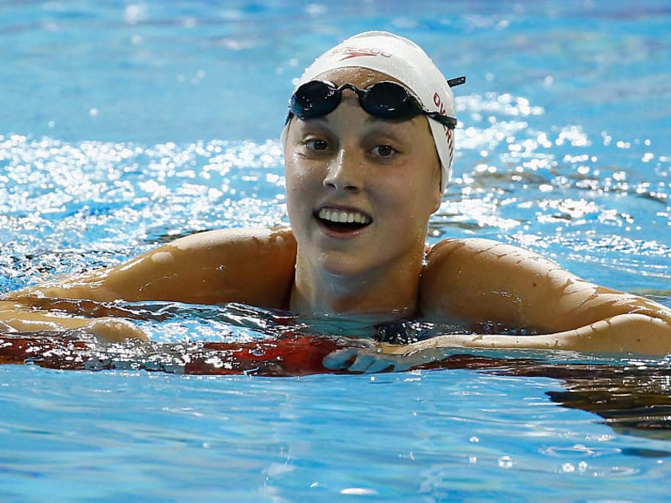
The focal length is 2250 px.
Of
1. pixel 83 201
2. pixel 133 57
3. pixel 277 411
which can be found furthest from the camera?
pixel 133 57

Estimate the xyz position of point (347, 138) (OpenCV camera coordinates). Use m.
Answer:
(0.04, -0.33, 6.66)

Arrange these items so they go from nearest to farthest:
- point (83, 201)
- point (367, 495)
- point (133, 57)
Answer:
point (367, 495)
point (83, 201)
point (133, 57)

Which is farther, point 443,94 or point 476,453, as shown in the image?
point 443,94

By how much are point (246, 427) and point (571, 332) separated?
4.09 ft

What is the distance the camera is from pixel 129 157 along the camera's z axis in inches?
557

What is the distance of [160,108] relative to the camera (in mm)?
17134

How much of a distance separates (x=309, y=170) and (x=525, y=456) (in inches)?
74.0

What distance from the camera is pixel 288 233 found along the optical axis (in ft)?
26.2

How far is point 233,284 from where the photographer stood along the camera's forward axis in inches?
306

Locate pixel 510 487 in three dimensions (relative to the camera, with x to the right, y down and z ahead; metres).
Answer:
(0.36, 0.49, 4.69)

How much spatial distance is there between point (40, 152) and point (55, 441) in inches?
366

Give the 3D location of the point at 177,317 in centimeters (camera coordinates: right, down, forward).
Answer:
(-51, 22, 730)

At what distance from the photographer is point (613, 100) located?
56.9 ft

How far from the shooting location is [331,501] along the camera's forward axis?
15.1 ft

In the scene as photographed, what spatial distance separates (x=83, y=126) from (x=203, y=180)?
278 cm

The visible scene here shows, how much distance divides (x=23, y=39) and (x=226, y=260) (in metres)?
13.8

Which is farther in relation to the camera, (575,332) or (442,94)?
(442,94)

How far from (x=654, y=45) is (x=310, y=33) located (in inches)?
131

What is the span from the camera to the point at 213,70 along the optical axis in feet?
63.9

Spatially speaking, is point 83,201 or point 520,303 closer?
point 520,303

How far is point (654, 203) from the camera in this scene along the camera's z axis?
1234cm

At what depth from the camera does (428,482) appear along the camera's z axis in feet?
15.5
